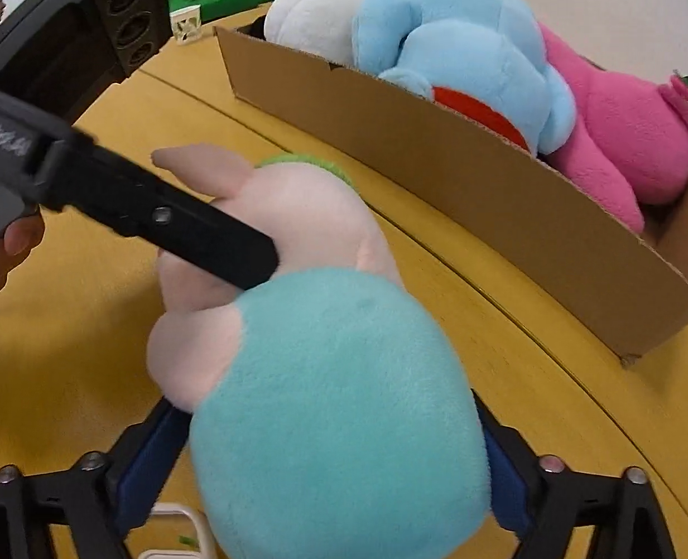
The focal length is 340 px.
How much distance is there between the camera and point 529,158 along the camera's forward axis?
5.74 inches

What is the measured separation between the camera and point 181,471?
13.9 cm

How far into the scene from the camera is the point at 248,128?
29.1 cm

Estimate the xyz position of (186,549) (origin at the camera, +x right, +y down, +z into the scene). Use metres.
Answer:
(-0.074, 0.130, 0.114)

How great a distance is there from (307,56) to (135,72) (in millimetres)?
435

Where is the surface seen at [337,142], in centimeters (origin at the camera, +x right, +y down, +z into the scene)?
(-0.4, -10.7, 25.5)

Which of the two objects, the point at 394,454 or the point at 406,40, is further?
the point at 406,40

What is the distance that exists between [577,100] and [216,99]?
357mm

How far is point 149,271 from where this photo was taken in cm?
20.6

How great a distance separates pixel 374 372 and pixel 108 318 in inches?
7.61

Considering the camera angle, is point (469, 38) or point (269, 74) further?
point (269, 74)

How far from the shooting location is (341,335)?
0.082 metres

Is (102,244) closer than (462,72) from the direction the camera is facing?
No

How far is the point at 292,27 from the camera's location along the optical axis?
22.4cm

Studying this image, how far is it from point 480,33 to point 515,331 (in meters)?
0.187

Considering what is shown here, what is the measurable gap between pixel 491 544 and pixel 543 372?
9.7cm

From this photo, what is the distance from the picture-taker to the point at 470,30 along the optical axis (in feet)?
0.550

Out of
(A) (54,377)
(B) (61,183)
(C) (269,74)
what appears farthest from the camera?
(C) (269,74)

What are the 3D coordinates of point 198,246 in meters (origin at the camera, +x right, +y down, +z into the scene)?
(-0.043, -0.010, 0.094)

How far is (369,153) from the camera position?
0.779 ft

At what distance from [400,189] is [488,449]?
0.629 feet

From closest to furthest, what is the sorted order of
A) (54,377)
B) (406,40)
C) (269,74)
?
(54,377) → (406,40) → (269,74)

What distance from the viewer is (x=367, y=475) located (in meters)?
0.070
